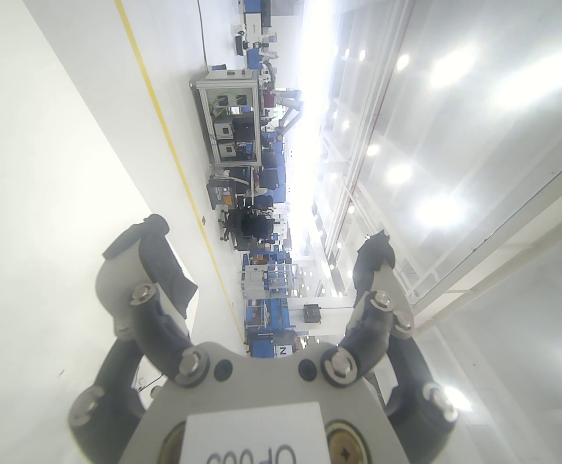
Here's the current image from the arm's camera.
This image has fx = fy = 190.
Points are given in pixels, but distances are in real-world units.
Operator: Distance between point (387, 207) and point (390, 76) please
Roughly is fine.
Robot: Approximately 2.9 meters
Operator: distance camera point (387, 207)
Roughly is fine.
Robot: Approximately 5.0 meters
Operator: I want to know how far point (290, 67) is from the camera. Roughly is fine.
Robot: Approximately 5.2 meters
Operator: Depth check: is point (225, 171) in front of point (282, 237) from the camera's point of view?
Robot: Yes
Operator: What depth does the camera see point (402, 225) at? Roughly is fine.
Robot: Approximately 4.6 meters
Operator: What depth would a depth sensor at the camera report for point (390, 76)? Roughly is fine.
Robot: Approximately 4.4 meters
